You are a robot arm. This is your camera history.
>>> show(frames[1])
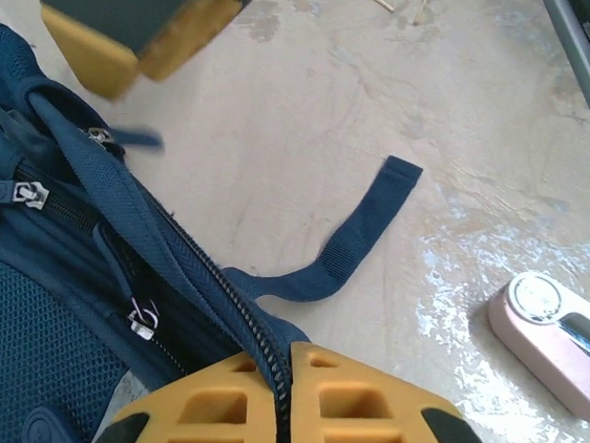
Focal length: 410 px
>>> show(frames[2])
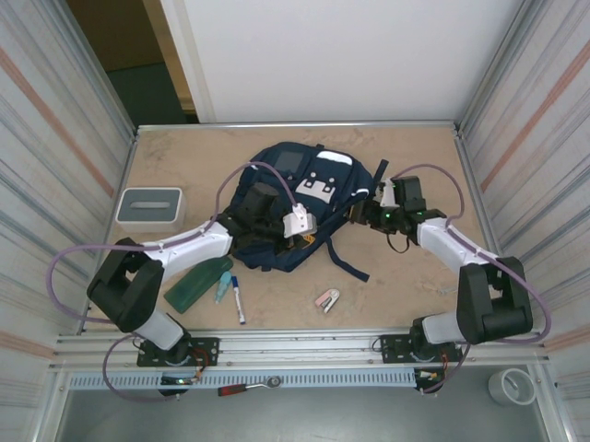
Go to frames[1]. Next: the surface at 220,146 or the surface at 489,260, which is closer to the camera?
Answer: the surface at 489,260
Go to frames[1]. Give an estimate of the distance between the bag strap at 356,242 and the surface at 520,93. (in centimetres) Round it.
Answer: around 17 centimeters
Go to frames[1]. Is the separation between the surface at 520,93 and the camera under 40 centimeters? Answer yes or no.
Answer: yes
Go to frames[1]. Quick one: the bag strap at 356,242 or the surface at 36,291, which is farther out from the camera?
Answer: the bag strap at 356,242
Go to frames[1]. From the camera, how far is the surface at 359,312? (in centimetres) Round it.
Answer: around 23 centimeters
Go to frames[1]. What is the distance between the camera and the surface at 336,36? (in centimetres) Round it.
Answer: around 34 centimeters
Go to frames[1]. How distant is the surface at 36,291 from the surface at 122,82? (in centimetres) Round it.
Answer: around 8 centimeters
